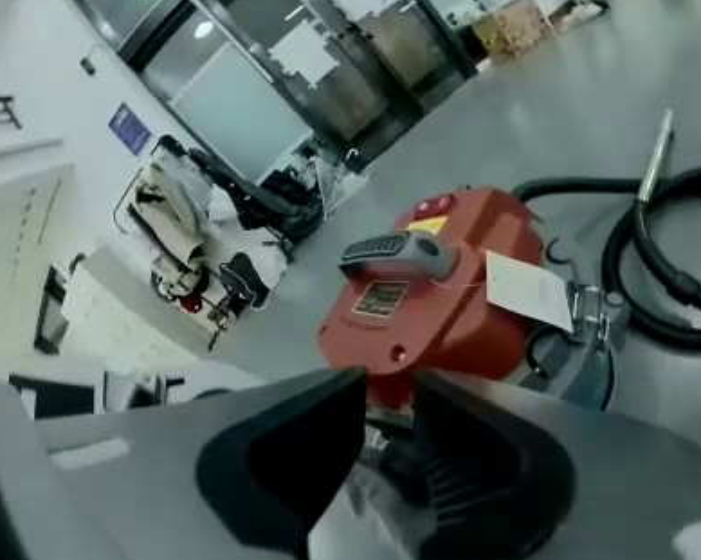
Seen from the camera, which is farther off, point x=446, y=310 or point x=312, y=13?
point x=312, y=13
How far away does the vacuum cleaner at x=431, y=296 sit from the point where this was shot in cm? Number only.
21.1
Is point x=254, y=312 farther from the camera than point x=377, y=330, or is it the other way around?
point x=254, y=312
